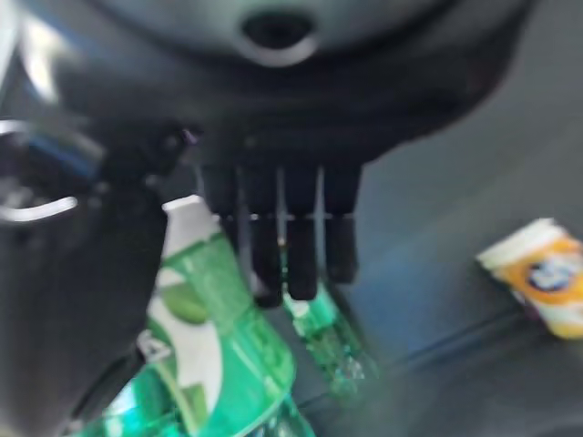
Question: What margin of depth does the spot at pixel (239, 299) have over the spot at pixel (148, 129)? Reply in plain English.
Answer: Around 39 mm deeper.

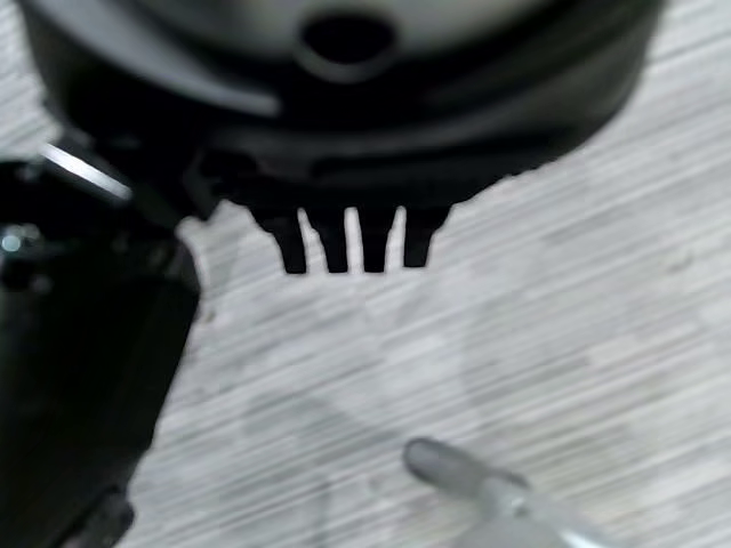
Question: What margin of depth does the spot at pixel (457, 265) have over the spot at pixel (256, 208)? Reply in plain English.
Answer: Around 542 mm deeper.

